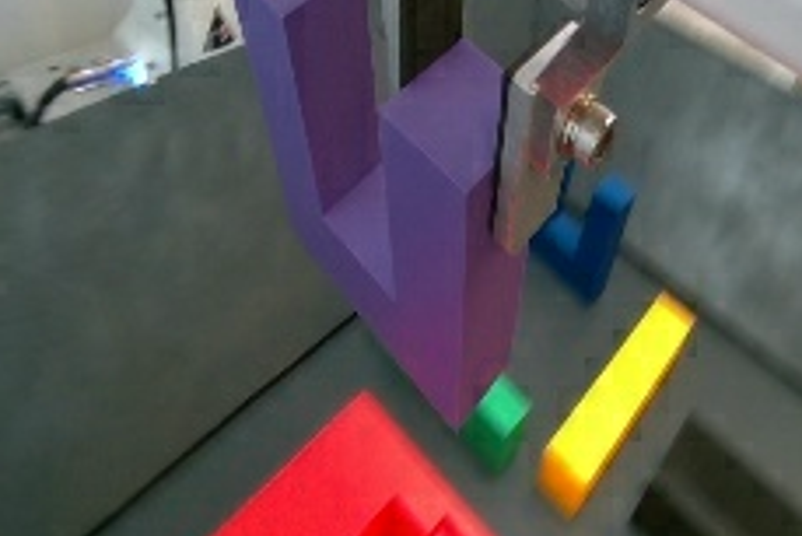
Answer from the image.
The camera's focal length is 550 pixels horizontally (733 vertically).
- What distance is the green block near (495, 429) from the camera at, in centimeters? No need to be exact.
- 43 centimeters
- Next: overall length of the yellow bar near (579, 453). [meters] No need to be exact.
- 0.21 meters
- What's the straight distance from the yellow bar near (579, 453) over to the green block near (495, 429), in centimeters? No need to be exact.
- 7 centimeters
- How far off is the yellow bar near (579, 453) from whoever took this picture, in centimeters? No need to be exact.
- 43 centimeters
